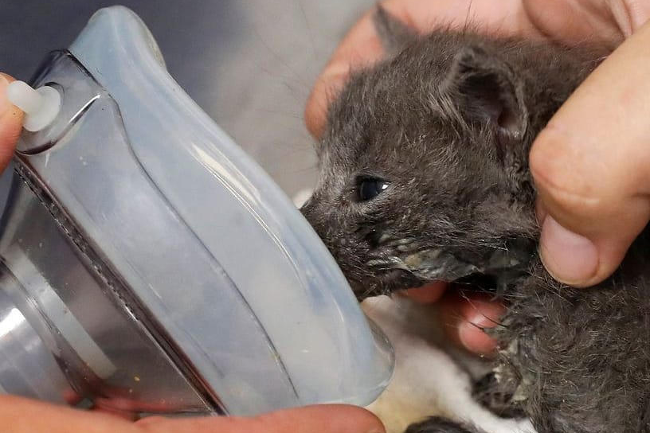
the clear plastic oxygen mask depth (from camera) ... 26.5 cm
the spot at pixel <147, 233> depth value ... 26.5 cm
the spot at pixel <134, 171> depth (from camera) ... 26.6 cm
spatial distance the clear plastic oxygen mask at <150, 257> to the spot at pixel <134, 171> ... 1.6 cm
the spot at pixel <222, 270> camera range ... 26.2 cm
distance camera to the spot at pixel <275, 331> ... 26.5 cm
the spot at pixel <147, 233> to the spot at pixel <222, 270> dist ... 1.5 cm
